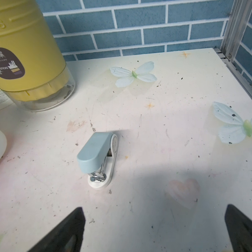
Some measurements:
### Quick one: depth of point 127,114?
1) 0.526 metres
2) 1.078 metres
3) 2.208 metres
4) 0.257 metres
4

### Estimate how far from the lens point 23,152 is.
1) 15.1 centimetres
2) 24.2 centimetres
2

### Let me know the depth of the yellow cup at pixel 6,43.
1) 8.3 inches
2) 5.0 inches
1

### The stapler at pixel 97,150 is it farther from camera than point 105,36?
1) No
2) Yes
1

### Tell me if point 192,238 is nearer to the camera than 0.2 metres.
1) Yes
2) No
1

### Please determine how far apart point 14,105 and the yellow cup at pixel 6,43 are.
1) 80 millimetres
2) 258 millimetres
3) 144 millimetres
3

